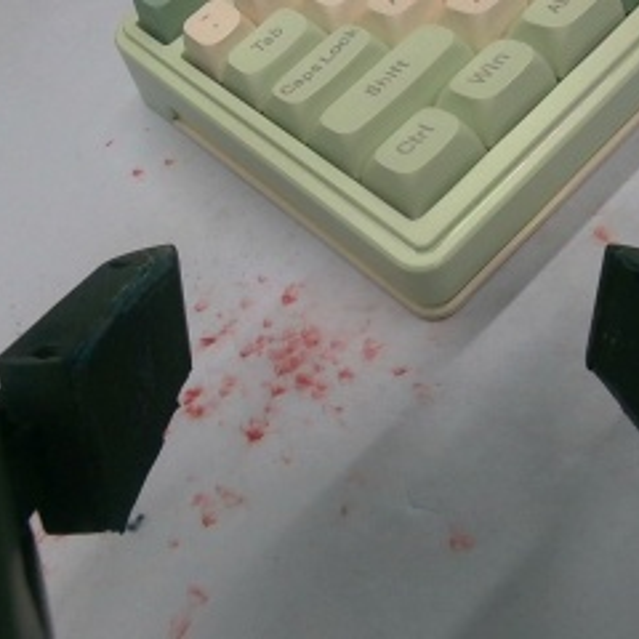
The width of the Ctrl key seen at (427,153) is 2.2 centimeters.
